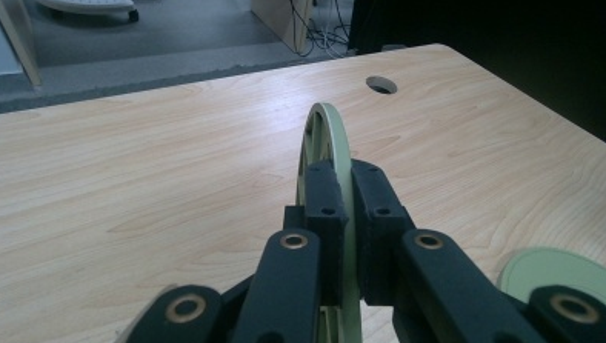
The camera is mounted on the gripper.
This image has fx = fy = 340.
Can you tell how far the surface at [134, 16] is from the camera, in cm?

171.1 centimeters

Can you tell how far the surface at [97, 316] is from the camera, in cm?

22.3 centimeters

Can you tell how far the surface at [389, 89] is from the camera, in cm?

49.7 centimeters

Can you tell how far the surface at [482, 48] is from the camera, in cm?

102.4 centimeters

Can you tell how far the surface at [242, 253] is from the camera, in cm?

27.2 centimeters

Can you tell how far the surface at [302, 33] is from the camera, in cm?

170.0 centimeters

